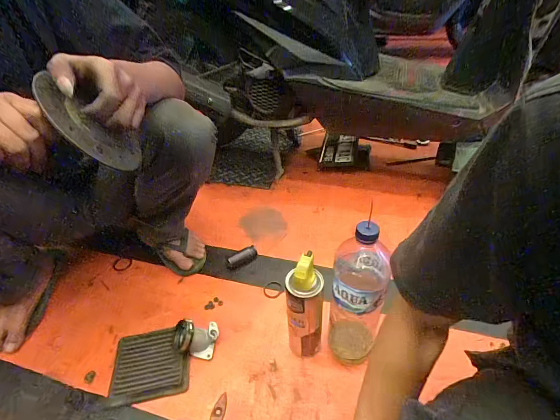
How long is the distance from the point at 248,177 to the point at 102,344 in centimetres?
66.3

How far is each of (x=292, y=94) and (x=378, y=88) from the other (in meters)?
0.242

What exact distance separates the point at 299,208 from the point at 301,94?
34.7 cm

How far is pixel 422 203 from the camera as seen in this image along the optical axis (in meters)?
1.016

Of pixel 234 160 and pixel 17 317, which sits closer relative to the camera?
pixel 17 317

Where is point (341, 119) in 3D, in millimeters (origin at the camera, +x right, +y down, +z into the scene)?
(206, -307, 1053)

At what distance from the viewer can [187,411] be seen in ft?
1.795

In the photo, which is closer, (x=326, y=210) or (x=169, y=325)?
(x=169, y=325)

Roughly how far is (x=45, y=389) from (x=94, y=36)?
27.51 inches

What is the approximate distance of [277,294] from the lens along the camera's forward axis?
725 millimetres

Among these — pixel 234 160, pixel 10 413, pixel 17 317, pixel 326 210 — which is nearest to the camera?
pixel 10 413

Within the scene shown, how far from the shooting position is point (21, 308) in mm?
703

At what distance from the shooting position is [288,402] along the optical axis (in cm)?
55.3

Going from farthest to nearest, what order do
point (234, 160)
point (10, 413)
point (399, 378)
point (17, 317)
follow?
1. point (234, 160)
2. point (17, 317)
3. point (10, 413)
4. point (399, 378)

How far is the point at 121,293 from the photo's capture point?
0.765 metres

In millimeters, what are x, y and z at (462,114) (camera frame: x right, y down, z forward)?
(467, -246, 798)

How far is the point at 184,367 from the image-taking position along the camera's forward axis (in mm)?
594

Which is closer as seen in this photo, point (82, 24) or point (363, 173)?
point (82, 24)

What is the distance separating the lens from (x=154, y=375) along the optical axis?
1.923 feet

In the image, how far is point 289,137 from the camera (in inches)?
54.75

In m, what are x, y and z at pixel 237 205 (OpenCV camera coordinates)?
(-0.133, -0.014, 0.980)

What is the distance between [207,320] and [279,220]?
390 mm
